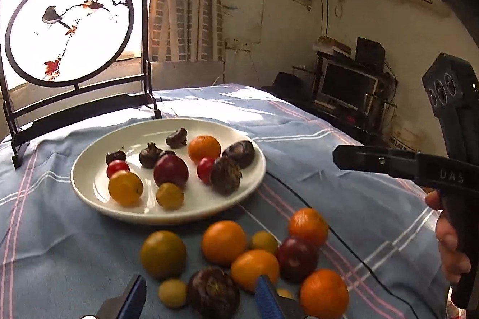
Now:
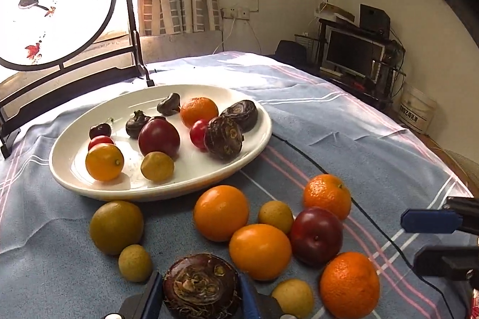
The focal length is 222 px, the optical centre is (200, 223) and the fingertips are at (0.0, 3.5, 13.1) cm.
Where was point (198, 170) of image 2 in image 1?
[203, 202]
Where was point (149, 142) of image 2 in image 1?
[162, 174]
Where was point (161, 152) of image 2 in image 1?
[172, 184]
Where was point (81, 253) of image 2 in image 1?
[103, 263]
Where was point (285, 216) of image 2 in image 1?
[272, 243]
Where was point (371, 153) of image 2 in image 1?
[352, 188]
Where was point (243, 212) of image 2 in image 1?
[241, 240]
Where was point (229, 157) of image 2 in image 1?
[229, 191]
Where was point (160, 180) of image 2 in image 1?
[172, 208]
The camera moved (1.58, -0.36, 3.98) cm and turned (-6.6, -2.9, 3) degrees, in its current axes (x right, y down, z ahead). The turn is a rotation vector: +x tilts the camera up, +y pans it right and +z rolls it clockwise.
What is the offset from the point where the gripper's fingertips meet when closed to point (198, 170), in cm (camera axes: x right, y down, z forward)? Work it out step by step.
In image 1: (203, 202)
Lens distortion: small
Corrected for the turn = (203, 202) rotated by (6.6, 2.9, -3) degrees = (213, 175)
Disparity in x = 213 - 198 = 15 px
Pixels from centre = 213 - 200 = 13 px
Depth = (focal length * move right - pixels from centre * move ahead) / disparity = (222 * 1.58 - 13 * 3.98) / 15 = (350.76 - 51.74) / 15 = 299.02 / 15 = 19.9 cm
Right of the camera ≈ -0.2 cm
Down from the camera ≈ -4.9 cm
From the fingertips = (right, down, depth) - fingertips = (-0.2, -4.9, 19.9) - (0.0, 3.5, 13.1) = (-0.2, -8.4, 6.8) cm
Between the fingers? no
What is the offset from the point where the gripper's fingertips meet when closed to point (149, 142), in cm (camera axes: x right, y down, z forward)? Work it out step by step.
In image 1: (162, 174)
Lens distortion: too large to triangulate
Depth ≈ 19.0 cm
Right of the camera ≈ -4.7 cm
Down from the camera ≈ -7.5 cm
From the fingertips = (right, down, depth) - fingertips = (-4.7, -7.5, 19.0) - (0.0, 3.5, 13.1) = (-4.7, -11.0, 5.9) cm
Between the fingers? no
